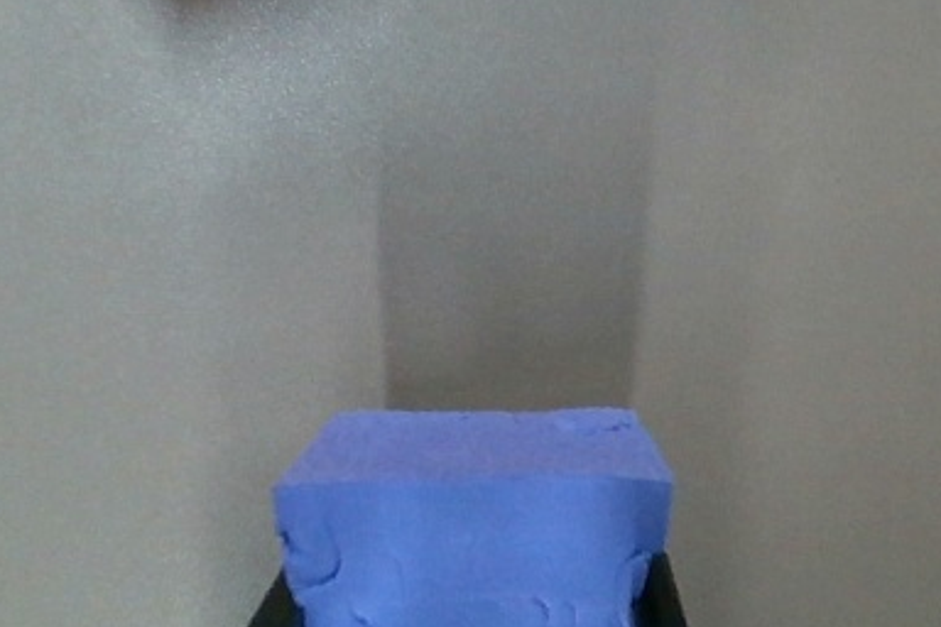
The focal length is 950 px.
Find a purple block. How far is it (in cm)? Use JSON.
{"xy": [466, 549], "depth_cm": 13.6}
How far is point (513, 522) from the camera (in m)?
0.136
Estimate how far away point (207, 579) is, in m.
0.235
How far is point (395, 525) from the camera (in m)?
0.135
